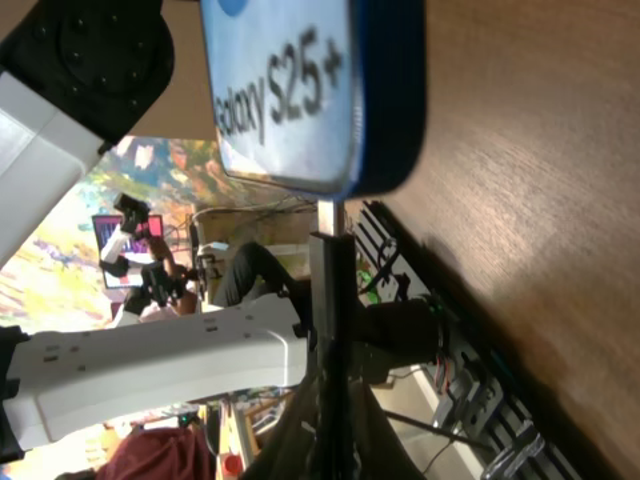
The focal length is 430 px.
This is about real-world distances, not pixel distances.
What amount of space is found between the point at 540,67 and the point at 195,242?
2196 millimetres

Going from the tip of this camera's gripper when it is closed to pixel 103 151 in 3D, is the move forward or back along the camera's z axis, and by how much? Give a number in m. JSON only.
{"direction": "forward", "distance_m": 0.126}

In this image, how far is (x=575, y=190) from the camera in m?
0.296

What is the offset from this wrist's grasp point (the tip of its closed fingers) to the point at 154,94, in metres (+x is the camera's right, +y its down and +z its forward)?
(-0.085, -0.107, 0.121)

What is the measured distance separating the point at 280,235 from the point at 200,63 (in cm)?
184.9

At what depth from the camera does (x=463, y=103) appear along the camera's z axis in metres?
0.400

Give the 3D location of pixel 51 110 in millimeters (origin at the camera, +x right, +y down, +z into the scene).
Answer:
(-125, -60, 204)

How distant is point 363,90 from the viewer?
39 mm

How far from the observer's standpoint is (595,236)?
284 mm

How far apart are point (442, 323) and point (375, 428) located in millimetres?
345

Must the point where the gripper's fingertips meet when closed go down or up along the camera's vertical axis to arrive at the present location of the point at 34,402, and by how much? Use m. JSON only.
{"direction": "down", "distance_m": 0.066}

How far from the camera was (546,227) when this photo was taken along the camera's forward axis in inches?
12.62

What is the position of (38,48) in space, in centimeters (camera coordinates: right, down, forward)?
(-12.4, -8.4, 19.3)

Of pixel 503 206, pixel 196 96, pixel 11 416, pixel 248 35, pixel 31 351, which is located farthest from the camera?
pixel 196 96

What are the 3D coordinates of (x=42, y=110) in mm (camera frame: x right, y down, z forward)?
(-128, -60, 204)

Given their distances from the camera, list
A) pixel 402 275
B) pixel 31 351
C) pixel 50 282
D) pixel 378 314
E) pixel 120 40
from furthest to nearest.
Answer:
pixel 50 282
pixel 402 275
pixel 378 314
pixel 31 351
pixel 120 40

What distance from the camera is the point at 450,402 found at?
37.1cm

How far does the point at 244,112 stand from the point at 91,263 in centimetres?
284.1

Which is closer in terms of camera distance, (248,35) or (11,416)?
(248,35)

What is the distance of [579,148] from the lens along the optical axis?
0.292 m

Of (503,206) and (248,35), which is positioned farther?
(503,206)

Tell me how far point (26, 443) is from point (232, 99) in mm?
306

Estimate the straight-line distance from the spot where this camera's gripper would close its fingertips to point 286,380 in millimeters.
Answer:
257

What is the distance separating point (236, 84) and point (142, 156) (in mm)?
2567

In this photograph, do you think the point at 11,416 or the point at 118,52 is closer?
the point at 118,52

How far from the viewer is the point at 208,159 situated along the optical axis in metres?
2.523

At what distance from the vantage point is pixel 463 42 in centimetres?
39.6
